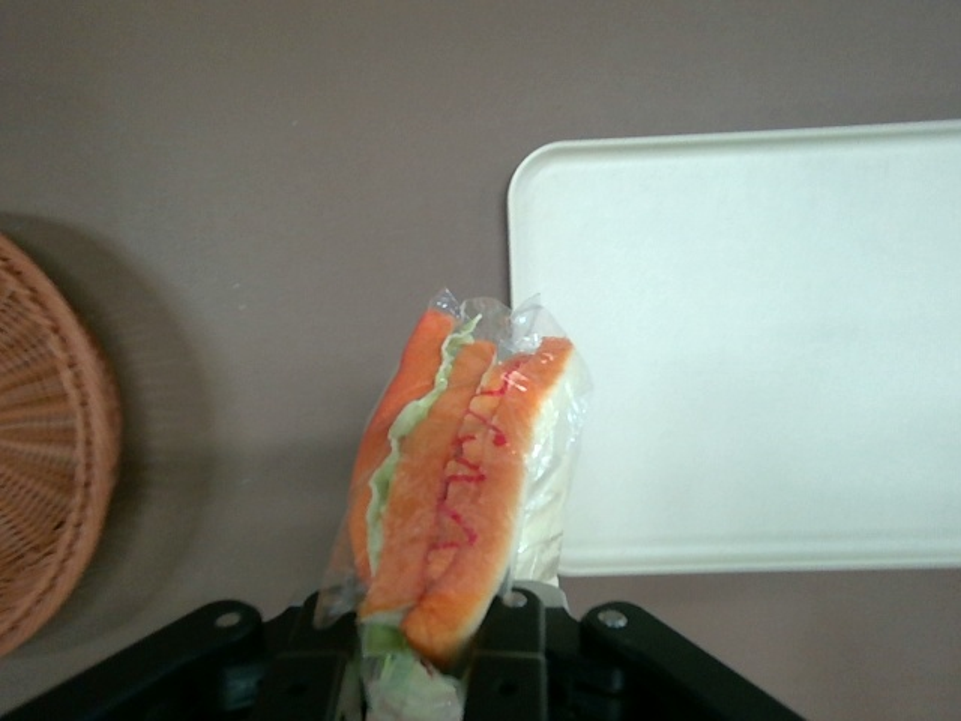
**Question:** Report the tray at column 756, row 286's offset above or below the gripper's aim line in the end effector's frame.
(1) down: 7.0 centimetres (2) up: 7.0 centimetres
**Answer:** 2

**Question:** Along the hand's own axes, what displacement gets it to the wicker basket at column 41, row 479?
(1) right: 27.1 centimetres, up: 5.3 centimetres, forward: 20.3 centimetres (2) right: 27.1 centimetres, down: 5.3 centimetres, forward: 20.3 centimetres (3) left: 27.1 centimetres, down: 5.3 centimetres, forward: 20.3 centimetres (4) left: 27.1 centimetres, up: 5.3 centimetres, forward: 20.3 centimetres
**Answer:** 3

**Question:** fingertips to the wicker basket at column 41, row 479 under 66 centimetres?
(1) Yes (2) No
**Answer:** 1

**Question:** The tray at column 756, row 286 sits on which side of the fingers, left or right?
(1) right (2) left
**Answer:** 1

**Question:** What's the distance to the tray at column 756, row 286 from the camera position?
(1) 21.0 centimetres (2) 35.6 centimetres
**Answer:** 2

